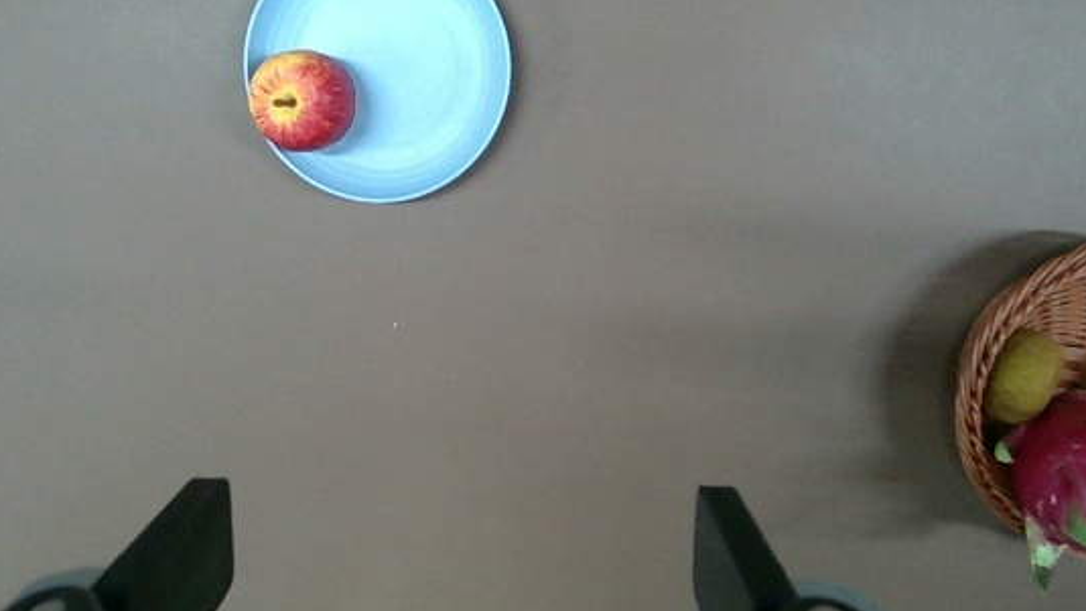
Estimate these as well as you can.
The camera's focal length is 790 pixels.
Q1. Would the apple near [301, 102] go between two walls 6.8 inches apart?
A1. yes

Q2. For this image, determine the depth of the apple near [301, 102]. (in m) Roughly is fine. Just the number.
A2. 0.55

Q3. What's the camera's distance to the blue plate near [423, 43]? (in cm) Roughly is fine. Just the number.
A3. 59

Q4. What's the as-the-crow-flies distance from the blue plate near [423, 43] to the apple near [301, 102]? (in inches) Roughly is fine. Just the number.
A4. 4

